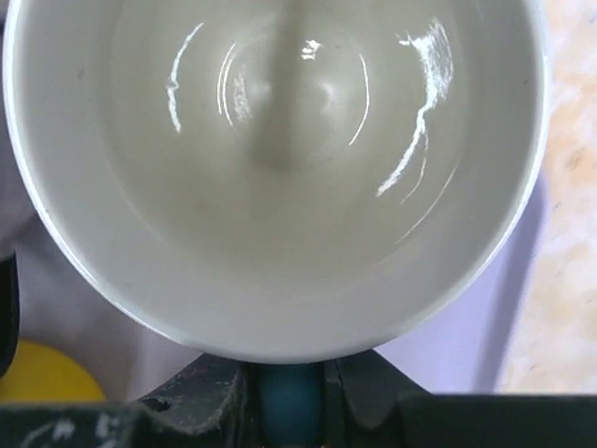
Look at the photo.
| point x=328, y=250 distance to camera | 10.8 centimeters |
| point x=62, y=282 distance to camera | 20.5 centimeters |
| point x=146, y=22 distance to camera | 10.4 centimeters |
| point x=550, y=281 distance to camera | 23.9 centimeters |
| point x=461, y=196 distance to camera | 9.9 centimeters |
| point x=164, y=85 distance to camera | 11.2 centimeters |
| camera depth of point x=453, y=35 | 10.0 centimeters |
| point x=62, y=282 distance from point x=550, y=281 | 22.0 centimeters |
